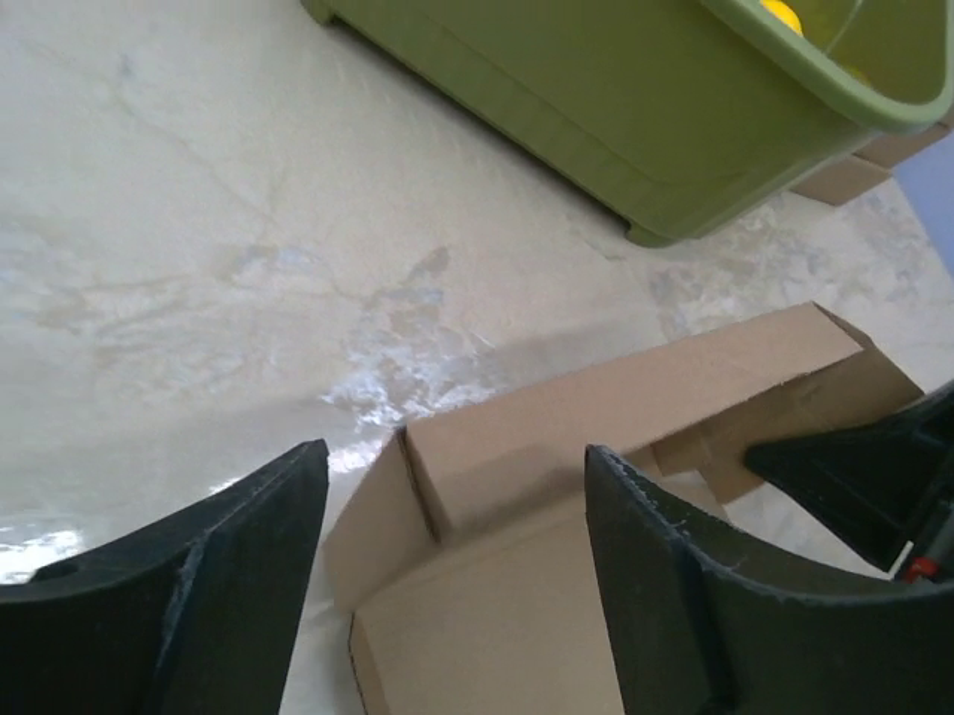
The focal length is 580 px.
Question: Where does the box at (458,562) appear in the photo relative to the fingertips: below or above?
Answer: Below.

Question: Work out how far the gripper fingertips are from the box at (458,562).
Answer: Approx. 5.5 inches.

